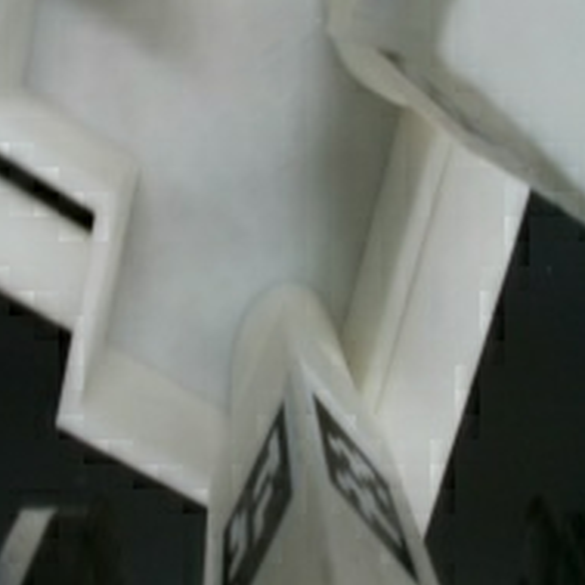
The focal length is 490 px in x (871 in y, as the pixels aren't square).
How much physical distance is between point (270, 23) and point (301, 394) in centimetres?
6.6

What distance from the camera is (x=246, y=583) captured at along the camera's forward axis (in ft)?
0.28

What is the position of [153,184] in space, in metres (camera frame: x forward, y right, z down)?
(0.138, -0.040, -0.017)

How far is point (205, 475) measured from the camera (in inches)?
5.05

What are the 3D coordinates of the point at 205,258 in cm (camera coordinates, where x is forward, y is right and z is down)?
(14.4, -2.6, -0.6)

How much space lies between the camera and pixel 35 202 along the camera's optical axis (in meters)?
0.12

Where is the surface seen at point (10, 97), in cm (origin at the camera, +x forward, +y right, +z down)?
(12.0, -7.0, -2.7)

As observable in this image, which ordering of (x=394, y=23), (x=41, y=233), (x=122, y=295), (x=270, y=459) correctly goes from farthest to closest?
(x=122, y=295)
(x=41, y=233)
(x=270, y=459)
(x=394, y=23)

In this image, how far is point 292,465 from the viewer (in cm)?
8.5

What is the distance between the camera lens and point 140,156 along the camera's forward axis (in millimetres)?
137

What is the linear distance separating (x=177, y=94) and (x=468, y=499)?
0.12 meters

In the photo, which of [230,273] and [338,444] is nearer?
[338,444]

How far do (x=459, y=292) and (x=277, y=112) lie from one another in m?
0.06

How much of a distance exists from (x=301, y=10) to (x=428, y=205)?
0.153ft

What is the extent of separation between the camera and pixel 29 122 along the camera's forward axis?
0.12 metres

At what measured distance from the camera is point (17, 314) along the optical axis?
140 millimetres

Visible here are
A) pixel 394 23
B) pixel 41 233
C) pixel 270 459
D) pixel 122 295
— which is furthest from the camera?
pixel 122 295

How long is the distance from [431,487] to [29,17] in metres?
0.13

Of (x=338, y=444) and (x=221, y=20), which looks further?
(x=221, y=20)

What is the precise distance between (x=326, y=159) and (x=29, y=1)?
82 millimetres

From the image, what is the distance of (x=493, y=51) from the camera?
0.05 m

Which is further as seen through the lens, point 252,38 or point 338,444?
point 252,38

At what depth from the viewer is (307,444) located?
8.3 centimetres
